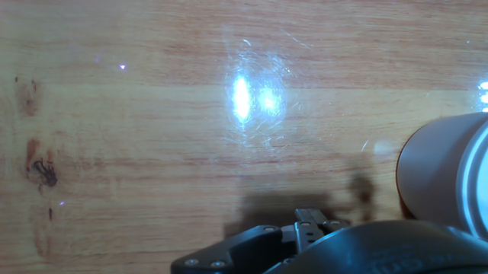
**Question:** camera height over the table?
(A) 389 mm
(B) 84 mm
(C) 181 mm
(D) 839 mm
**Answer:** (A)

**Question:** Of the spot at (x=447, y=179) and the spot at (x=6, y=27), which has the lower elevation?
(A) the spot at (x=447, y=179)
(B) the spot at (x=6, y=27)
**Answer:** (B)

